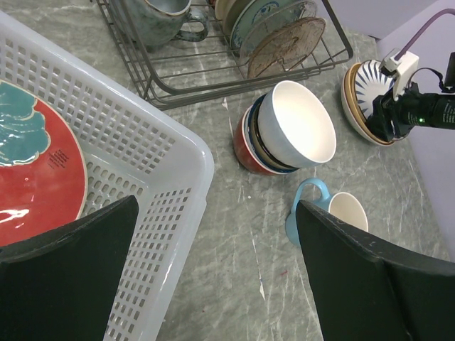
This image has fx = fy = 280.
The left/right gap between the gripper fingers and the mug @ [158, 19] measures seventy-nine millimetres left.
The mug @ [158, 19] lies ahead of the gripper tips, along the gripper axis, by two hundred seventy-one millimetres.
